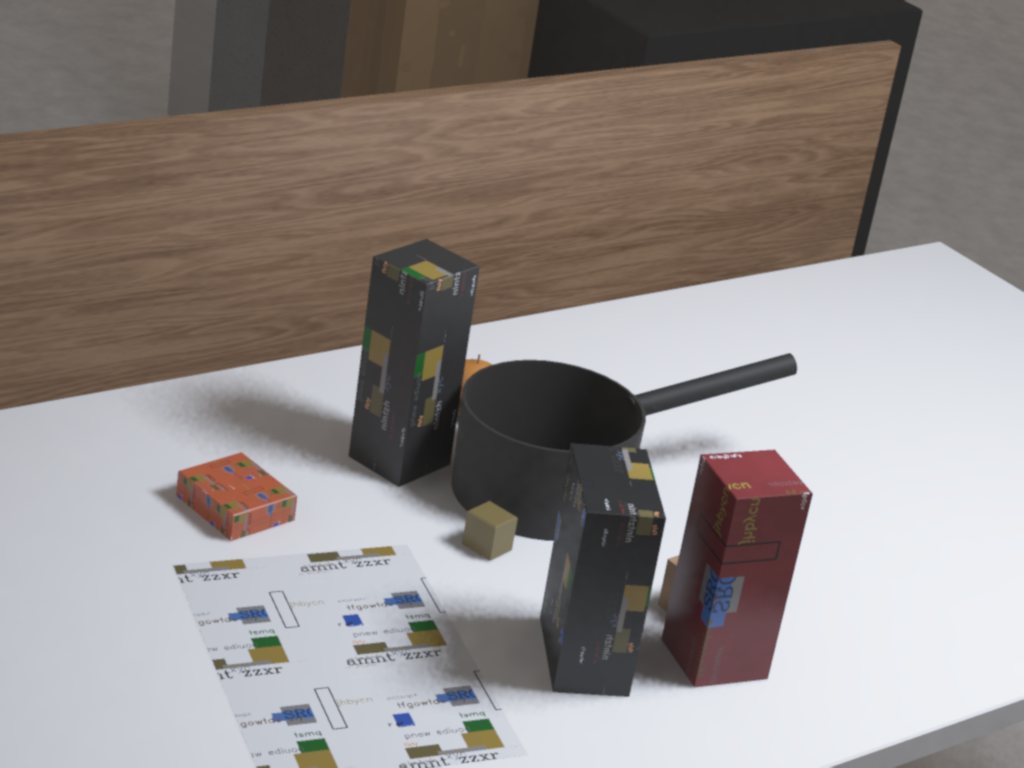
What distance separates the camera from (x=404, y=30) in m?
3.509

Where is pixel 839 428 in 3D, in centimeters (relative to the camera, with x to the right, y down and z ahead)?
(33.5, 4.6, 221.5)

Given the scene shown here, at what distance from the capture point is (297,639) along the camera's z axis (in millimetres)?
1761

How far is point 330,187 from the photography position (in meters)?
2.299

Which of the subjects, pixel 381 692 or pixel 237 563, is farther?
pixel 237 563

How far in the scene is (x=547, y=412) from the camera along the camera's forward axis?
2070 mm

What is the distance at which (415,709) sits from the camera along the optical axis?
170.2 cm

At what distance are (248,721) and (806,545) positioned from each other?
0.596 metres

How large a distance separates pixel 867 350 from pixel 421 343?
66.0 cm

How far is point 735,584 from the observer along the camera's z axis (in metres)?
1.738

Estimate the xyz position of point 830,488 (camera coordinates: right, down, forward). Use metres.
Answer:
(0.309, 0.101, 2.103)

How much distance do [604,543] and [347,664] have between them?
0.236 metres

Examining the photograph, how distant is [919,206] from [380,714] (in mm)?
3844

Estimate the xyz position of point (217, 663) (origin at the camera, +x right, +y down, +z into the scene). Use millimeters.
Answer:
(-234, 222, 1717)

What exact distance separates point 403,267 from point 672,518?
13.72 inches

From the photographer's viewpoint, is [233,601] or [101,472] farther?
[101,472]

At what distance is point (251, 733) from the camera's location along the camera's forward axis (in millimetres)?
1646

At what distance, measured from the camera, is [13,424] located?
6.537 ft

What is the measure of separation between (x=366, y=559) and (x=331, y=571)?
1.50 inches

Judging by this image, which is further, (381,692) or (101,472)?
(101,472)

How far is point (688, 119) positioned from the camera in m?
2.551
